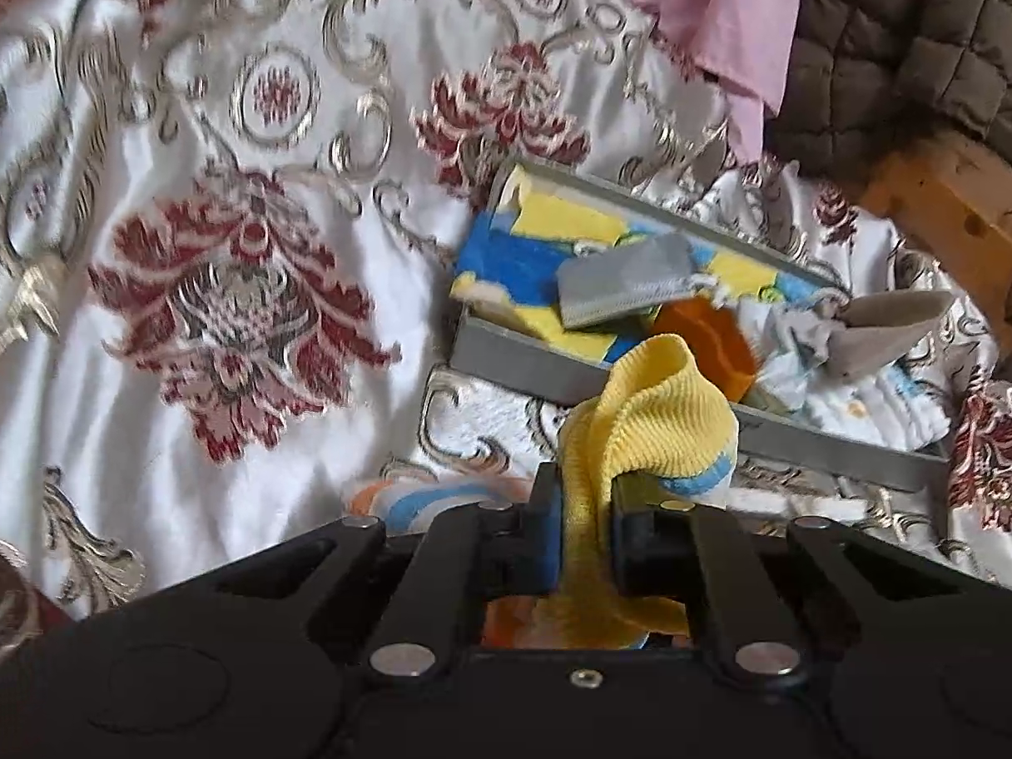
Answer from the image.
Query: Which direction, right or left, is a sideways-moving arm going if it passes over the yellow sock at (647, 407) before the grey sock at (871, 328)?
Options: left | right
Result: right
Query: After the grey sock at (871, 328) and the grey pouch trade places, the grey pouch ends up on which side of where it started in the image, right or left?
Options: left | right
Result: right
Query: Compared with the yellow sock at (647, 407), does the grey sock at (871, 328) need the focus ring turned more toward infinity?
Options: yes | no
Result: yes
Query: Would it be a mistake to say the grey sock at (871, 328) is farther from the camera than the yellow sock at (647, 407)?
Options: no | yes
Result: no
